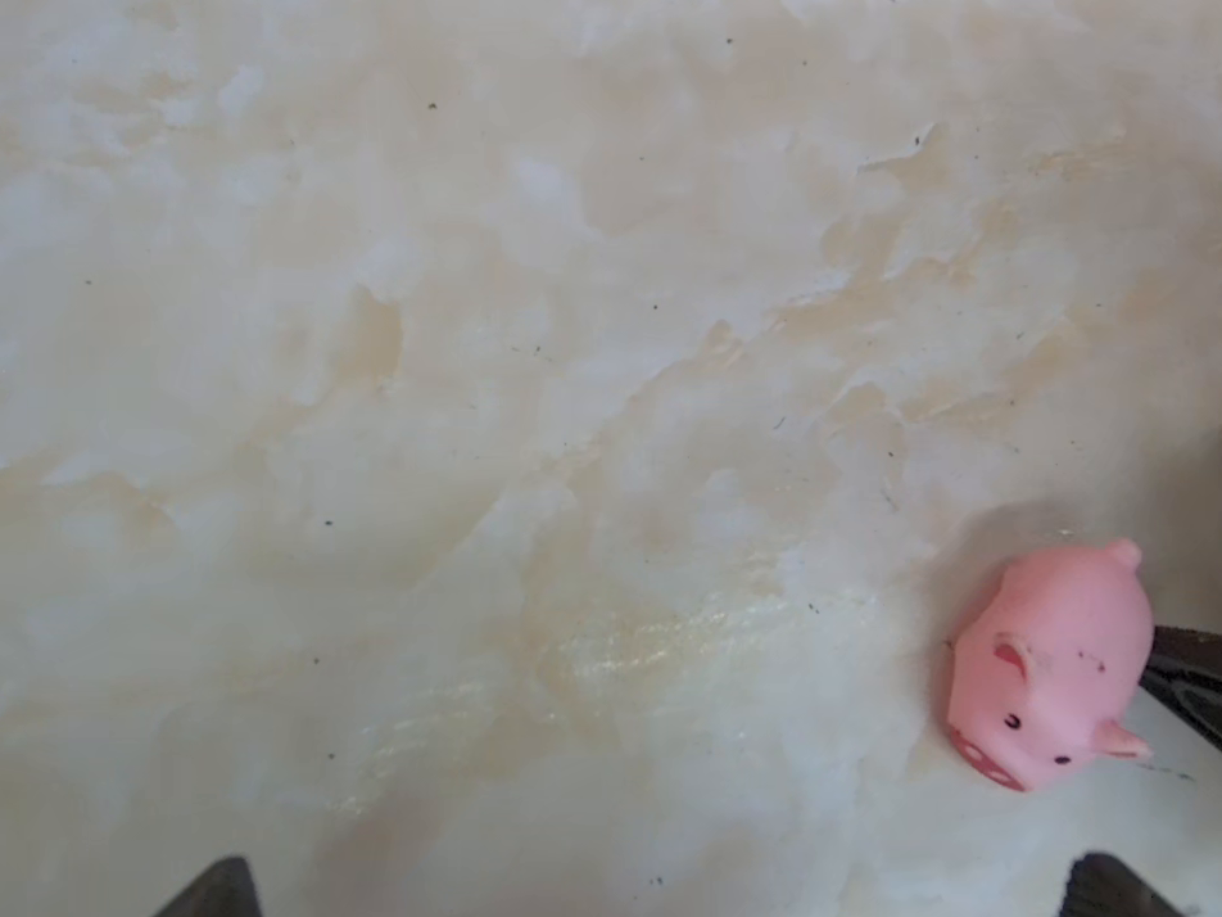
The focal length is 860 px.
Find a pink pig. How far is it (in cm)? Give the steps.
Position in the image: (1057, 646)
Edge pixels: (953, 678), (1146, 657)
Size in the image = √((1146 - 953)² + (678 - 657)²) = 194 px
True size ≈ 3.6 cm
Depth = focal length · true size / size in the image = 860 · 3.6 / 194 = 16.0 cm
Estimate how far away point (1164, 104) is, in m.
0.239
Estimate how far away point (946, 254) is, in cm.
21.5
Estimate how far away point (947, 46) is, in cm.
23.3
